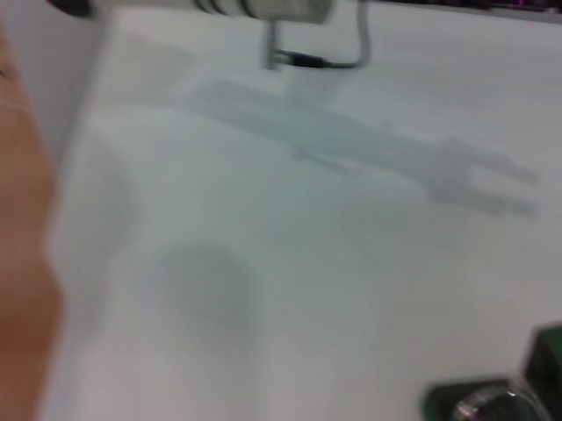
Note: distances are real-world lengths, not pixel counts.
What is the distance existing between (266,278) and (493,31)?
437 millimetres

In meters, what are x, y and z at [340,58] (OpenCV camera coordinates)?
(0.055, -0.160, 0.551)

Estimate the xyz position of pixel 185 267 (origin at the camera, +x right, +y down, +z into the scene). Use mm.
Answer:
(-71, 38, 372)

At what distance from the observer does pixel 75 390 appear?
1.016ft

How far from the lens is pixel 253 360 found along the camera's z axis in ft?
1.10

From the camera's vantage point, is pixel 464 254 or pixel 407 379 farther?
pixel 464 254

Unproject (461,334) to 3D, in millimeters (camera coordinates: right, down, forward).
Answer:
(120, 83, 367)

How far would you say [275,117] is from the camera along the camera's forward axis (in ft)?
1.59

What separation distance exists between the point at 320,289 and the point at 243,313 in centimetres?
5.8

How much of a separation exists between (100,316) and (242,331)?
91 millimetres

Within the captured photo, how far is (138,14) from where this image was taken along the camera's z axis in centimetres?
54.0

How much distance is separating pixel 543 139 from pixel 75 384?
45.7 cm

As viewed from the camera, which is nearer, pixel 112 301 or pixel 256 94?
pixel 112 301

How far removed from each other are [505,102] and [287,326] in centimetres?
34.9

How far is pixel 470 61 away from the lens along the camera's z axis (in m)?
0.58

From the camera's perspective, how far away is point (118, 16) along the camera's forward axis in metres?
0.53

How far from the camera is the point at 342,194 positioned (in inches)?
17.21

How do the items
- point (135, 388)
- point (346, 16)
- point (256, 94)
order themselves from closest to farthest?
point (135, 388) < point (256, 94) < point (346, 16)

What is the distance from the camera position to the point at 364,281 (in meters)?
0.39

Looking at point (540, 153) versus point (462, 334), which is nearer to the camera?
point (462, 334)

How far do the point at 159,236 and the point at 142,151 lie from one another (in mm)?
87

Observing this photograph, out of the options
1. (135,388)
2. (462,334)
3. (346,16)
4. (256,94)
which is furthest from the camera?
(346,16)

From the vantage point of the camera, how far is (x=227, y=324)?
1.144 ft
